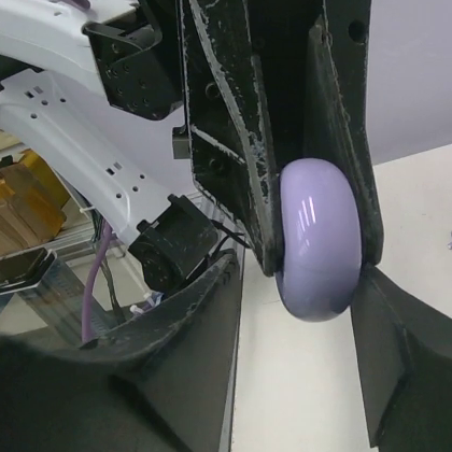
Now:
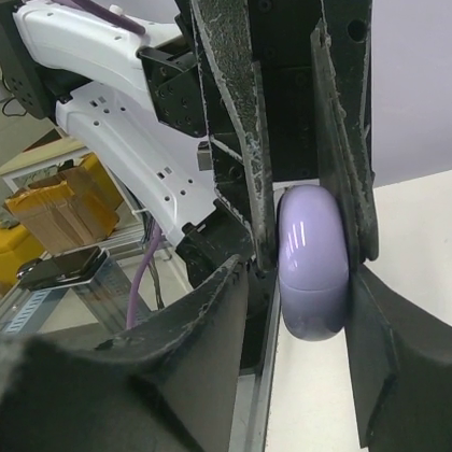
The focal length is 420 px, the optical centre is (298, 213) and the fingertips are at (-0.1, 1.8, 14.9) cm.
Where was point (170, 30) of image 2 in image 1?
[117, 6]
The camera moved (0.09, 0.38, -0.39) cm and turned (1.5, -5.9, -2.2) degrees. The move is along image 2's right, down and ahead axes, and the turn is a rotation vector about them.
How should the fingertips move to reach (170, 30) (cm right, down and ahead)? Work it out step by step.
Match in image 1: (117, 6)
Lens distortion: small
Without the rotation = (117, 6) rotated by (-1.5, 5.9, 2.2) degrees = (175, 21)
Parallax in y = 21 - 30 = -9 px, too small to triangulate
Depth by eye ≈ 33.0 cm
Right of the camera ≈ -10.2 cm
Down from the camera ≈ -14.5 cm
Offset = (right, down, depth) - fingertips = (-10.2, -14.5, 33.0) - (-0.1, 1.8, 14.9) = (-10.1, -16.3, 18.1) cm
Between the fingers? no
